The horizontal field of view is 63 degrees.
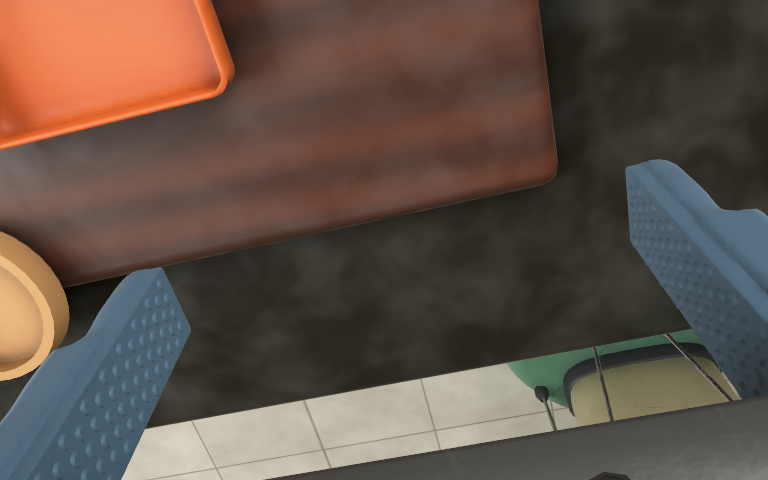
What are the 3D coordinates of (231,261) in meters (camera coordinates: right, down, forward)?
(-0.095, 0.013, 0.395)

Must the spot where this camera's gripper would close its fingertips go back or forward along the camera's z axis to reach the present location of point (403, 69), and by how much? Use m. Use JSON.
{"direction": "forward", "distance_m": 0.159}

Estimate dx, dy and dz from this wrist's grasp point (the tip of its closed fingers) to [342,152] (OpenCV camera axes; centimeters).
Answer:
(-2.4, -4.9, 18.0)

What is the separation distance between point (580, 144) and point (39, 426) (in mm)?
314

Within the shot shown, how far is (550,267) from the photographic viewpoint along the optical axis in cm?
39.5

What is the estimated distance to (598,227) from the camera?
38.2 centimetres

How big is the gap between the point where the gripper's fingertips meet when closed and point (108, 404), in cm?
6.9

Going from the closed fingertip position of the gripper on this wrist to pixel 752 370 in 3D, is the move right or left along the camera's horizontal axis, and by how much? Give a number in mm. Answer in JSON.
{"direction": "right", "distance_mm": 53}

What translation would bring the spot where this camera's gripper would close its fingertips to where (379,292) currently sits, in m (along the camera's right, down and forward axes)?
(-0.005, 0.030, 0.252)

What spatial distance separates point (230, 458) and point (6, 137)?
1.514 meters

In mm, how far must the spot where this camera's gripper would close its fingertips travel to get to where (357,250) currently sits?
239

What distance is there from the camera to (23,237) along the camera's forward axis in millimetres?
358

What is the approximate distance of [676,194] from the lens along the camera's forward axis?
0.406 ft

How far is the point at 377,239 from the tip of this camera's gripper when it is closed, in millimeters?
234

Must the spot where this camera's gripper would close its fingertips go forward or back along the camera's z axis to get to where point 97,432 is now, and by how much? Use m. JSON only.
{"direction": "back", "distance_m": 0.036}

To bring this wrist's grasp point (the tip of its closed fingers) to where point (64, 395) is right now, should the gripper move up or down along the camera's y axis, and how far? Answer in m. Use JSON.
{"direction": "down", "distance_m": 0.025}

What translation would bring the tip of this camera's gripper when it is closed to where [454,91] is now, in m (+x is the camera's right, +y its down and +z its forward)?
(0.033, -0.078, 0.164)

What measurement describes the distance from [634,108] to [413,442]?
4.694 ft

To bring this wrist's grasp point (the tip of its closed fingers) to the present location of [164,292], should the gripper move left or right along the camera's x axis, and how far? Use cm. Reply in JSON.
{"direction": "left", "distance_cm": 5.5}

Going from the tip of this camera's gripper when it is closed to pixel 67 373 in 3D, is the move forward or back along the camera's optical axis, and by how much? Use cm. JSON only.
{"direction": "back", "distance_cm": 3.3}
